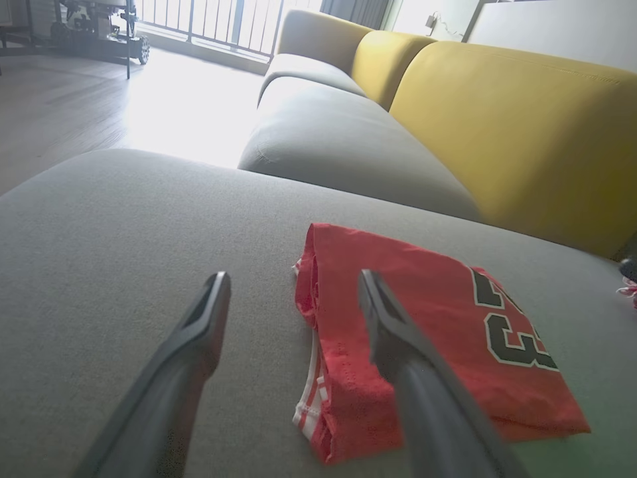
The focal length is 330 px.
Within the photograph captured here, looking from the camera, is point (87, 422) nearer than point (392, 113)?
Yes

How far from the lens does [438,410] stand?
63 millimetres

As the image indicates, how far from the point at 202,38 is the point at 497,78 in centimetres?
360.5

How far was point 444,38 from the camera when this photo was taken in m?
2.01

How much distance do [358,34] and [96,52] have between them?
6.681 feet

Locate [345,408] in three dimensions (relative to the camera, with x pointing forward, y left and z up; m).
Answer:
(0.199, -0.017, -0.106)

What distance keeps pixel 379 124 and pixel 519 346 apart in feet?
3.20

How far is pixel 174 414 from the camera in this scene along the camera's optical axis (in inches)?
2.34

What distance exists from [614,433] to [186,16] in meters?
4.37

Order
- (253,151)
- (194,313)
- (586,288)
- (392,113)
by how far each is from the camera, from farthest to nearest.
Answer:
(392,113)
(253,151)
(586,288)
(194,313)

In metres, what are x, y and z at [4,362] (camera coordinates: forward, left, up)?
(0.175, 0.192, -0.076)

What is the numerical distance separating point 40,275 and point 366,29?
9.947 feet

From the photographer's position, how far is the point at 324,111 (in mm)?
1046

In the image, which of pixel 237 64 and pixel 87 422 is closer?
pixel 87 422

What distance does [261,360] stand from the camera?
0.744ft

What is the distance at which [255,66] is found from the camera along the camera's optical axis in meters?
3.51

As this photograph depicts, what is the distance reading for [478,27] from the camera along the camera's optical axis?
1712mm

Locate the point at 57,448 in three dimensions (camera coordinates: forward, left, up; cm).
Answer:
(15.3, 14.0, -11.3)

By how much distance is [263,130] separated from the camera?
31.73 inches

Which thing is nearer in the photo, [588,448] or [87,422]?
[87,422]

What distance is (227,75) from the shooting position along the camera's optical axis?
10.179ft

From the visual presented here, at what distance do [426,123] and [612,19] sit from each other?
1.890 ft

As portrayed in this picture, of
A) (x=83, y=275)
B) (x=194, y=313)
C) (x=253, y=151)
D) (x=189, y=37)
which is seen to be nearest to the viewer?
(x=194, y=313)
